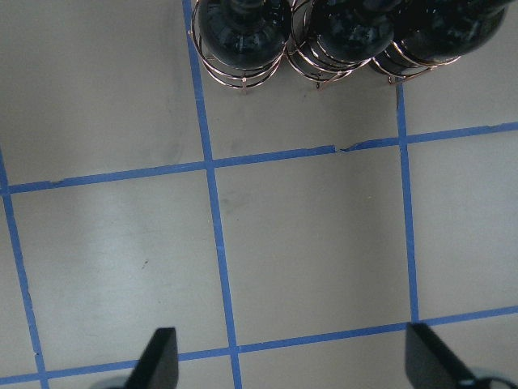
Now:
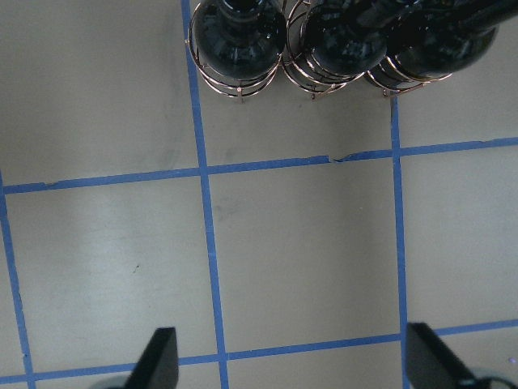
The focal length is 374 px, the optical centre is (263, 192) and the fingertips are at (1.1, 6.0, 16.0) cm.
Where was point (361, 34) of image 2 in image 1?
[368, 18]
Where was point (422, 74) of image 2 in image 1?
[429, 59]
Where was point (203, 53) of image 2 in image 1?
[208, 43]
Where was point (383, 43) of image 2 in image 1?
[390, 27]
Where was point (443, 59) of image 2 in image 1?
[452, 42]
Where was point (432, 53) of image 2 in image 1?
[440, 37]
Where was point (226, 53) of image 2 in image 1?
[231, 42]
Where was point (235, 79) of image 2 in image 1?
[239, 68]
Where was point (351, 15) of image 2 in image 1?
out of view
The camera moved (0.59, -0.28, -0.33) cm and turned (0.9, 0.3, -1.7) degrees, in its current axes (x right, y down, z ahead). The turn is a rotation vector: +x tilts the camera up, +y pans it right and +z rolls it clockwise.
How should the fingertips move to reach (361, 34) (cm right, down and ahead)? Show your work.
In image 1: (368, 18)
Lens distortion: small
Corrected for the turn = (368, 18) rotated by (-0.9, -0.3, 1.7) degrees = (370, 28)
Parallax in x = 370 - 361 = 9 px, too small to triangulate
Estimated depth: about 27.2 cm
Right of the camera = (x - centre x) * depth / focal length = (361 - 263) * 27.2 / 374 = 7.1 cm
Down from the camera = (y - centre y) * depth / focal length = (34 - 192) * 27.2 / 374 = -11.5 cm
From the fingertips = (right, down, depth) - fingertips = (7.1, -11.5, 27.2) - (1.1, 6.0, 16.0) = (6.0, -17.5, 11.2) cm
Between the fingers? no
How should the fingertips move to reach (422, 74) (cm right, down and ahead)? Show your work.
In image 1: (429, 59)
Lens distortion: small
Corrected for the turn = (429, 59) rotated by (-0.9, -0.3, 1.7) degrees = (430, 71)
Parallax in x = 430 - 422 = 8 px, too small to triangulate
Estimated depth: about 32.5 cm
Right of the camera = (x - centre x) * depth / focal length = (422 - 263) * 32.5 / 374 = 13.8 cm
Down from the camera = (y - centre y) * depth / focal length = (74 - 192) * 32.5 / 374 = -10.3 cm
From the fingertips = (right, down, depth) - fingertips = (13.8, -10.3, 32.5) - (1.1, 6.0, 16.0) = (12.7, -16.3, 16.5) cm
Between the fingers? no
